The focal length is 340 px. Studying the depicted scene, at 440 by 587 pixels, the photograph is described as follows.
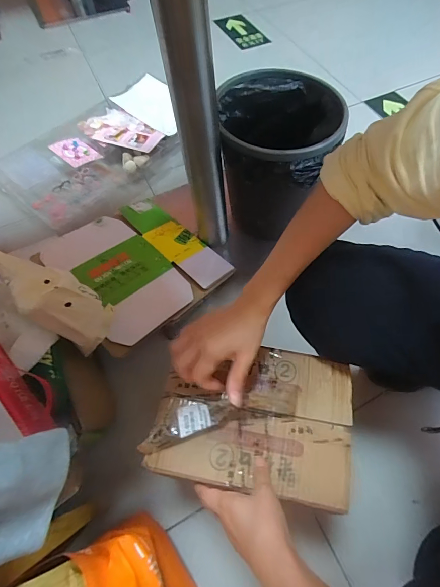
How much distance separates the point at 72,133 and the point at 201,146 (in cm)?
63.7

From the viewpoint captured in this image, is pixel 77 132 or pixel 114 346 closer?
pixel 114 346

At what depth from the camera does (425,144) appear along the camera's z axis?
26.8cm

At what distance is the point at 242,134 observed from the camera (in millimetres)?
704

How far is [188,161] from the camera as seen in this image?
2.048 ft

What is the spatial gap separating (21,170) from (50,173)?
2.79 inches

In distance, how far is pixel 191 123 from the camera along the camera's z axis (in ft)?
1.858

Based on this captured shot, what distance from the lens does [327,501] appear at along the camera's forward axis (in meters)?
0.424

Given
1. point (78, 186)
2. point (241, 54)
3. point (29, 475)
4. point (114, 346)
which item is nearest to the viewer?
point (29, 475)

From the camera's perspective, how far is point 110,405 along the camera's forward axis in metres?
0.700

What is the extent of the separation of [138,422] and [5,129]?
1.494m

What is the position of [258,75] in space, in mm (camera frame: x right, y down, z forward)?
(84, -479, 690)

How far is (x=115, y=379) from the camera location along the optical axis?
0.715 m

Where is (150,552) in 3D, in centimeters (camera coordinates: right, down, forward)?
(-8.8, 33.6, 50.8)

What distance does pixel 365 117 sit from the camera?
1.109 m

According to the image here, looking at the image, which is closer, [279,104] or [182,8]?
[182,8]

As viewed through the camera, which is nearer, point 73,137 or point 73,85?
point 73,137

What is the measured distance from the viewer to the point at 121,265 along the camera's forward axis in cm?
78.6

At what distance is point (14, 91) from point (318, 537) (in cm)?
193.1

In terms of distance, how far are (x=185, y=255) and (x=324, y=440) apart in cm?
51.1

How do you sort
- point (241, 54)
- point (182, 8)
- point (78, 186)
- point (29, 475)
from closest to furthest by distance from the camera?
point (29, 475) → point (182, 8) → point (78, 186) → point (241, 54)

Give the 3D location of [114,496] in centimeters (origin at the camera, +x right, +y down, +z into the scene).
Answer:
(-17.8, 34.4, 65.8)

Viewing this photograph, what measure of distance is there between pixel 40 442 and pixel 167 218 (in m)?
0.692
